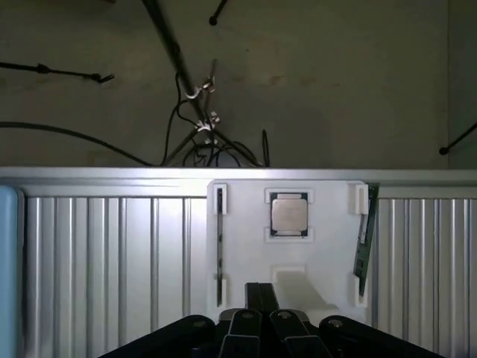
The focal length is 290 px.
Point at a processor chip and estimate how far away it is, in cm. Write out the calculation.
Location: (288, 215)
Endpoints: (289, 193), (289, 236)
Apparent size = 236 - 193 = 43 px
Actual size ≈ 5.0 cm
Distance = focal length × actual size / apparent size = 290 × 5.0 / 43 = 33.7 cm
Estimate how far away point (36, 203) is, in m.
0.36
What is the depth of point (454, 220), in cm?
37.7
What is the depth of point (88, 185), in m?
0.36
